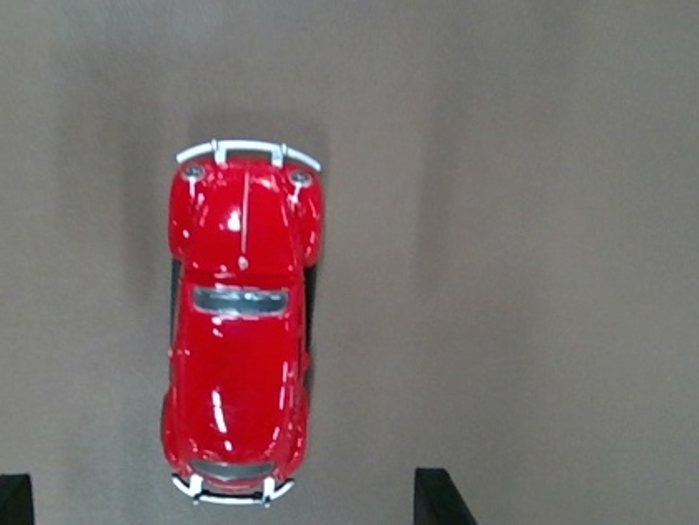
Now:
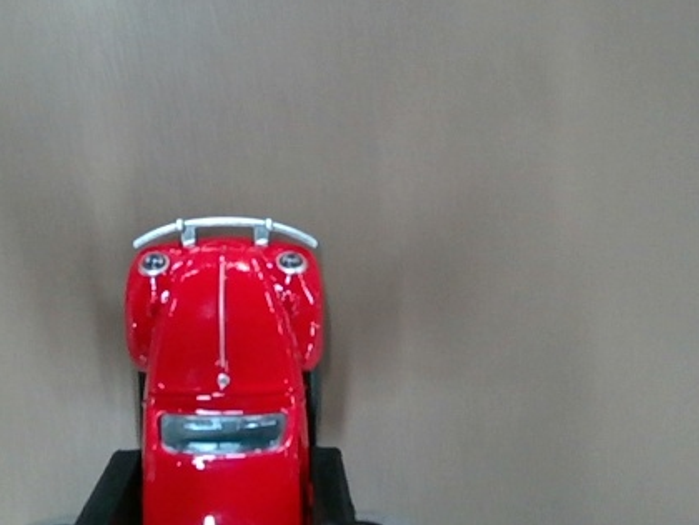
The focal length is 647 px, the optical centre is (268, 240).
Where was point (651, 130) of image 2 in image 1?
[579, 373]
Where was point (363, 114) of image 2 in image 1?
[366, 343]
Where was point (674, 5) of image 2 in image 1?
[608, 286]
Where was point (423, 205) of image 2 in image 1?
[402, 411]
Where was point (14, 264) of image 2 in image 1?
[94, 424]
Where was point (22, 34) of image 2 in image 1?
[119, 263]
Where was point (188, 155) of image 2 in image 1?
hidden
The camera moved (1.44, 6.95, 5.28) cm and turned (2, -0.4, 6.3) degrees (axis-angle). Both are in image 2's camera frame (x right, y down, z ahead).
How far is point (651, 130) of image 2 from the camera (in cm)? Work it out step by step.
Same point in image 1: (579, 373)
Lens distortion: small
With the camera's turn undone = (579, 373) rotated by (-2, 0.4, -6.3) degrees = (601, 361)
Parallax in y = 361 - 130 = 231 px
Pixels from centre = 361 - 240 = 121 px
Depth = (focal length * move down - pixels from centre * move ahead) / parallax = (647 * 6.95 - 121 * 5.28) / 231 = (4496.65 - 638.88) / 231 = 3857.77 / 231 = 16.7 cm
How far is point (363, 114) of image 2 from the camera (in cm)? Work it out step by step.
Same point in image 1: (366, 343)
Lens distortion: small
With the camera's turn undone = (366, 343) rotated by (-2, 0.4, -6.3) degrees = (383, 355)
Parallax in y = 355 - 114 = 241 px
Pixels from centre = 355 - 240 = 115 px
Depth = (focal length * move down - pixels from centre * move ahead) / parallax = (647 * 6.95 - 115 * 5.28) / 241 = (4496.65 - 607.2) / 241 = 3889.45 / 241 = 16.1 cm
